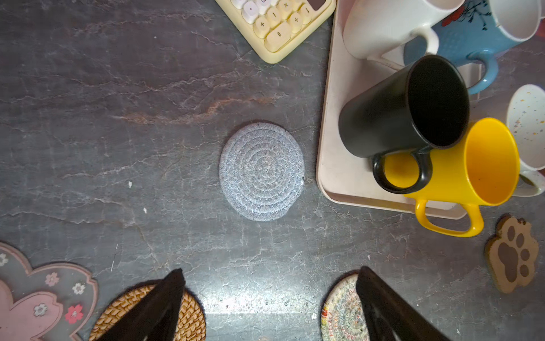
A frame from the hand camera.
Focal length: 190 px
Q1. Is the grey coaster near column 262, row 167 small enough across to fit a 23 cm opening?
a) No
b) Yes
A1. b

Q2. how far between the tray near column 345, row 179 and the woven tan coaster near column 192, row 324
a) 23.8 cm
b) 15.1 cm
c) 9.6 cm
d) 6.1 cm
A2. a

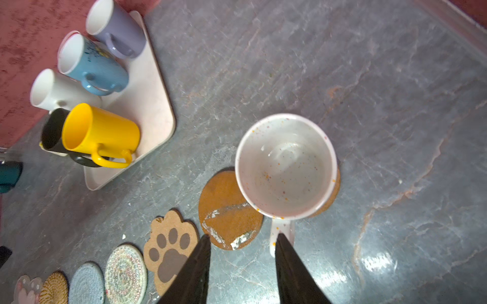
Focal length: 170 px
Q3. Is the yellow mug near column 99, row 133 small enough across to fit a 20 cm opening?
a) Yes
b) No
A3. a

Q4. how far between the yellow mug near column 99, row 133 and the tray near column 141, row 103
a) 3.2 cm
b) 12.4 cm
c) 1.6 cm
d) 6.3 cm
A4. b

